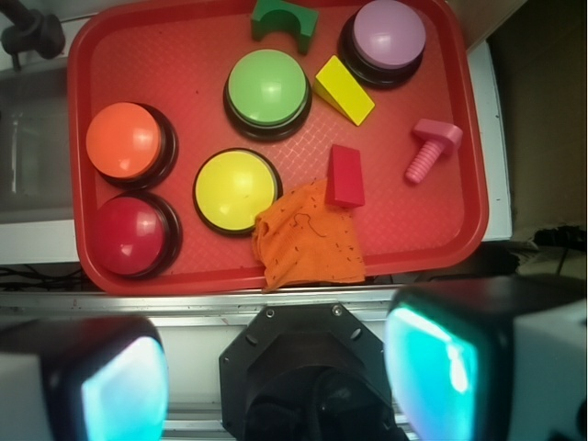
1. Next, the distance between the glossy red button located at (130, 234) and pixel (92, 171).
9.3cm
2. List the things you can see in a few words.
Coloured dome buttons, toy blocks, pink bolt, orange cloth, tray, gripper
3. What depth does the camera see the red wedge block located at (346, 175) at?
28.4cm
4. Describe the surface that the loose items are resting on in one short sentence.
They are resting on a red, textured plastic tray with rounded corners.
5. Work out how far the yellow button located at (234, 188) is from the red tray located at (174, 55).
16.6cm
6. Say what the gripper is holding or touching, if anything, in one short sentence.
The gripper isn't holding anything; its jaws are open and empty.
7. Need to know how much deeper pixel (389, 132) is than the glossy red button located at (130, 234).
4.3cm
